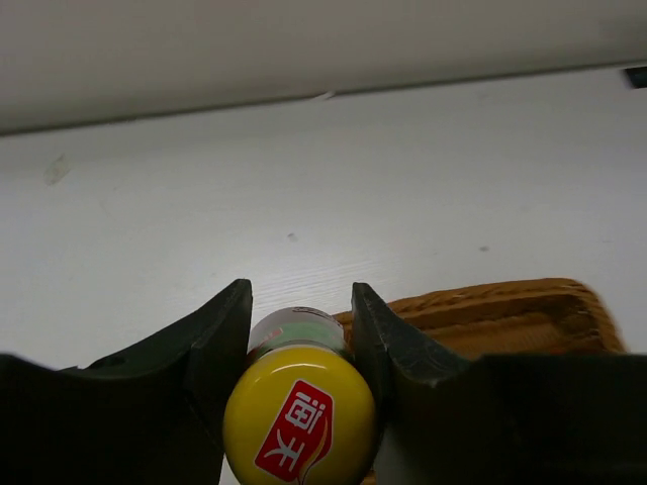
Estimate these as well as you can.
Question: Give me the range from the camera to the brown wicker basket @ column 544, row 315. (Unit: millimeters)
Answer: ~392 millimetres

